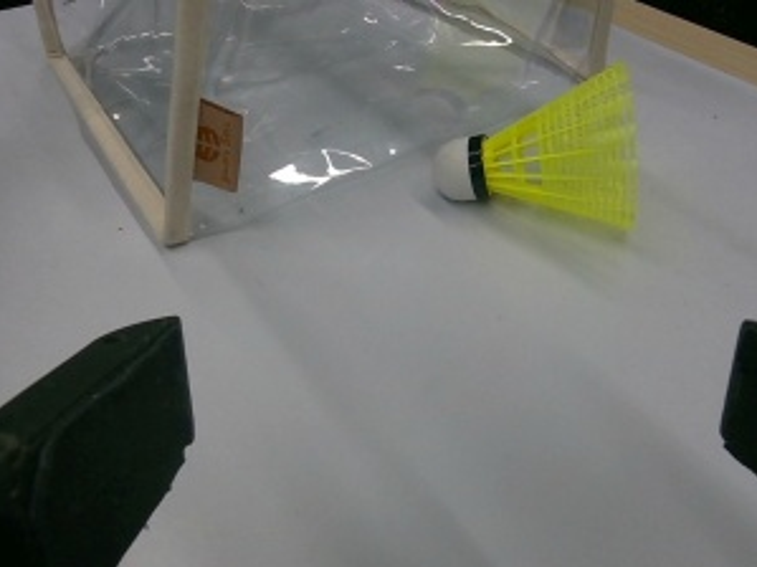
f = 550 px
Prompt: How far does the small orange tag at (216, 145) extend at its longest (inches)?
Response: 1.2 inches

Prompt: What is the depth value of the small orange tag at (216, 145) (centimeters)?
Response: 20.4 centimeters

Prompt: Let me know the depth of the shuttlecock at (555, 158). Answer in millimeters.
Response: 209 millimeters

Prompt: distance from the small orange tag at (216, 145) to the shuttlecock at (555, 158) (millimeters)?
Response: 128 millimeters

